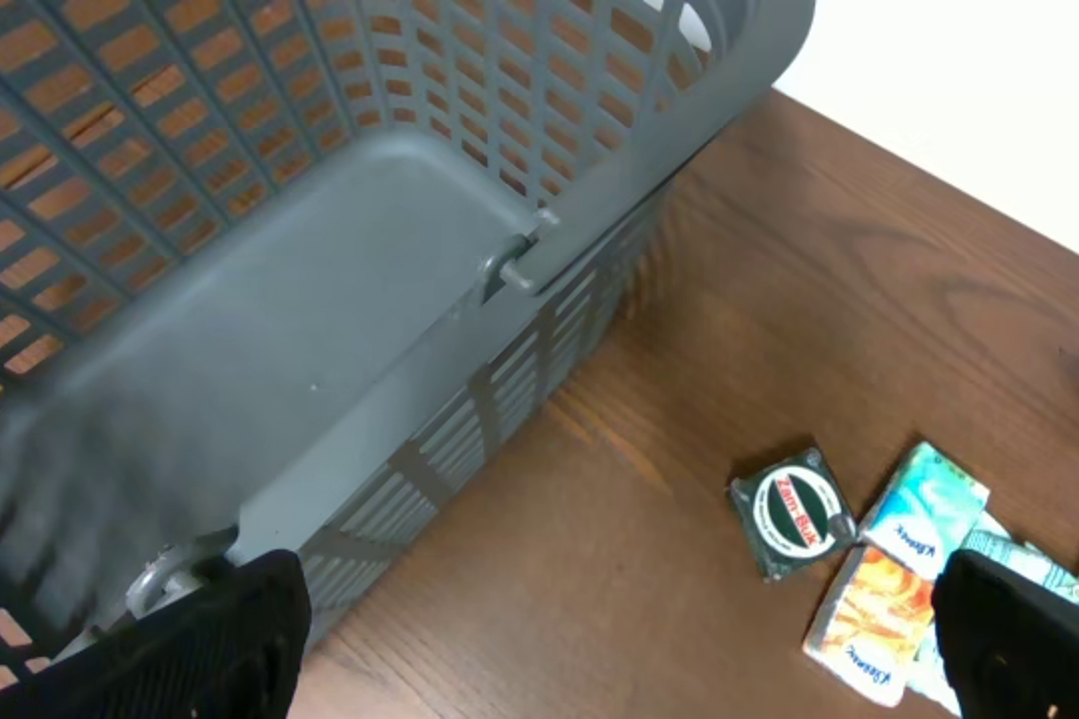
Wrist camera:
Is the claim 'the dark green ointment box at x=792, y=506 is not on the right side of the photo' correct?
Answer: No
Which way should the teal packet at x=924, y=516 be pushed to move it toward the middle of the photo, right or left?
Answer: Left
To slide the teal packet at x=924, y=516 toward the centre of the photo, which side of it should you push on, right or left?
Answer: Right
